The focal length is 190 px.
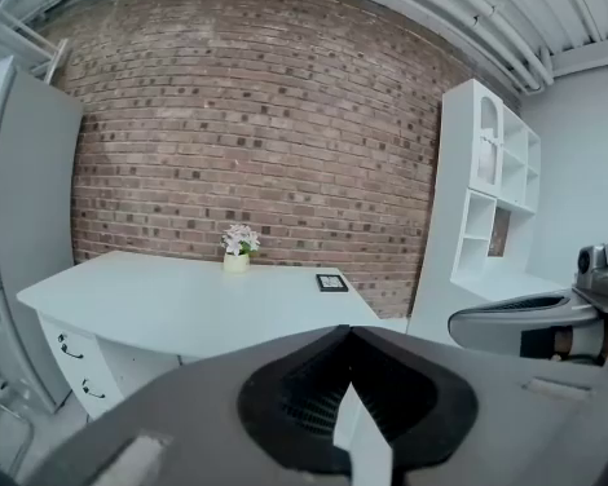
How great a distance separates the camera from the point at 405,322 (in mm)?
1160

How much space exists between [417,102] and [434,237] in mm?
850

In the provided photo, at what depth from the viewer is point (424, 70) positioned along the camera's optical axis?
0.841 m

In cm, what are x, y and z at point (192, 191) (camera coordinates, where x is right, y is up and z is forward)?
(-53.7, 23.3, 88.4)

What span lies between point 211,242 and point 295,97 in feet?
2.677

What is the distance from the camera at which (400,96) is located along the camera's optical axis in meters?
0.874

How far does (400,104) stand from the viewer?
2.904 ft

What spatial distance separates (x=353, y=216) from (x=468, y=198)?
61.8 cm

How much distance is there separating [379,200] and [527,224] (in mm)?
1358

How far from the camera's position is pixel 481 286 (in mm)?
735

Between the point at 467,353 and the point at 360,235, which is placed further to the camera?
the point at 360,235

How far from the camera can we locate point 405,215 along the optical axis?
1.035 metres

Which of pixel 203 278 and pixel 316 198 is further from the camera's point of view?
pixel 316 198

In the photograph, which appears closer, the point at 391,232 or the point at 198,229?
the point at 198,229

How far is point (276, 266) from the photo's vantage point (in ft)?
3.134

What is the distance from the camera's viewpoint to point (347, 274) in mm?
1065

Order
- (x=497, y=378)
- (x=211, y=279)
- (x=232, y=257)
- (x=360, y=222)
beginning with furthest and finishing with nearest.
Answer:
(x=360, y=222) → (x=232, y=257) → (x=211, y=279) → (x=497, y=378)

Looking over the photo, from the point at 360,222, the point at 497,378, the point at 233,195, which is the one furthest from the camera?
the point at 360,222

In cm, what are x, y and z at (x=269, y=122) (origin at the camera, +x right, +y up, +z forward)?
(-18.3, 57.2, 85.2)

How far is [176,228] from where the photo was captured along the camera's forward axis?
0.908m

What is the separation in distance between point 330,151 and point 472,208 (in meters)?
0.871

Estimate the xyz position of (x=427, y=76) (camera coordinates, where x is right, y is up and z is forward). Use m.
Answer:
(0.751, 1.102, 0.853)

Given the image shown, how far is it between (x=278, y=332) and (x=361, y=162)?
87.8 centimetres
